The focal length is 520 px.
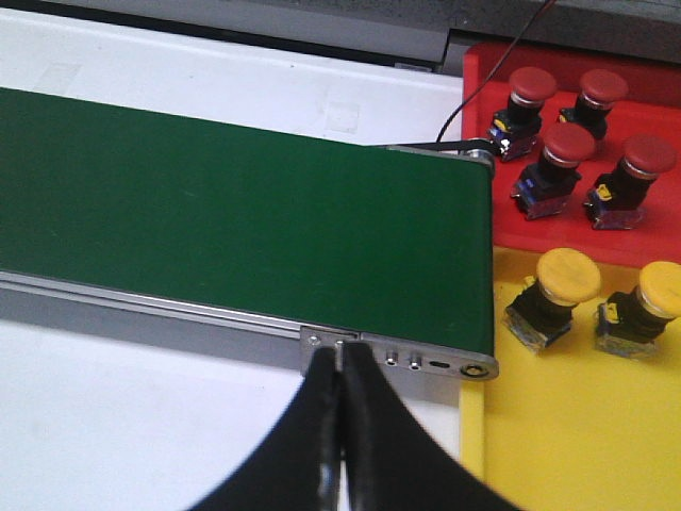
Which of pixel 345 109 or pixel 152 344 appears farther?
pixel 345 109

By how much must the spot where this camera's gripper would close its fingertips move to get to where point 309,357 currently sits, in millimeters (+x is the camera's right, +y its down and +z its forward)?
(-22, 38, 204)

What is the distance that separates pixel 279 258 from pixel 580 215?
268 mm

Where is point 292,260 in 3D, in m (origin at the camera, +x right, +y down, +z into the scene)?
(-0.032, 0.010, 0.321)

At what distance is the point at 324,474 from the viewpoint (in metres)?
0.07

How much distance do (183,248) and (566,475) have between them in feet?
0.89

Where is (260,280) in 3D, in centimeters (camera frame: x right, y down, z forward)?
(-5.0, 2.2, 31.2)

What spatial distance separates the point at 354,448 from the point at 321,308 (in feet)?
0.73

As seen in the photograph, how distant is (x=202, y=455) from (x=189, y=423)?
2.2cm

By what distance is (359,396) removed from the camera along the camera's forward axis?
0.293 ft

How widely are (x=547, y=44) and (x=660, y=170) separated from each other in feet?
0.62

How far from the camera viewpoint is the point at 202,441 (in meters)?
0.32

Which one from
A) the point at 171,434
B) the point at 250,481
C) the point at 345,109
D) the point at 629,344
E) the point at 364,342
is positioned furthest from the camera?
the point at 345,109

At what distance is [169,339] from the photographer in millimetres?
362

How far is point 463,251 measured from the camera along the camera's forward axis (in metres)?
0.33

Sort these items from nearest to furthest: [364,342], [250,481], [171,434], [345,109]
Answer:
[250,481] → [364,342] → [171,434] → [345,109]

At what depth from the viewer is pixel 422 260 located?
12.81 inches

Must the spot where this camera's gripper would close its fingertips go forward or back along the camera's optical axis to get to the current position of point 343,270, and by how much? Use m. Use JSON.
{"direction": "forward", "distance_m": 0.202}

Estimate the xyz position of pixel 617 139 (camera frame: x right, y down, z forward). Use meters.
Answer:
(0.259, -0.098, 0.497)

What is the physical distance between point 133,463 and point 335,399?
27.8 cm

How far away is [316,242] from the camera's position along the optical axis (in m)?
0.33

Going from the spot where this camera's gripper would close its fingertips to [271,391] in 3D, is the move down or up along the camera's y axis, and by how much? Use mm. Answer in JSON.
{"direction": "down", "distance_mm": 65}

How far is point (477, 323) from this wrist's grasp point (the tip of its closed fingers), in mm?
199

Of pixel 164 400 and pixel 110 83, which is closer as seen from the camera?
pixel 164 400

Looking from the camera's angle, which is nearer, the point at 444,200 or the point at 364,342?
the point at 364,342

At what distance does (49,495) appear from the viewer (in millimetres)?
302

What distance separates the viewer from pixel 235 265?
0.32 m
